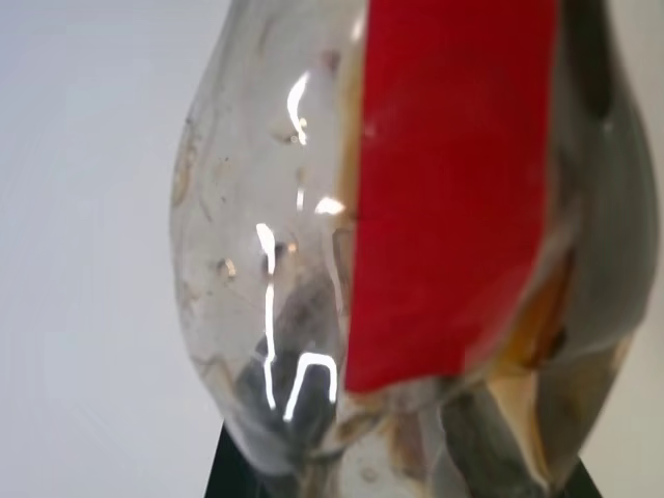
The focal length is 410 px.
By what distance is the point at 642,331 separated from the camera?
0.819 feet
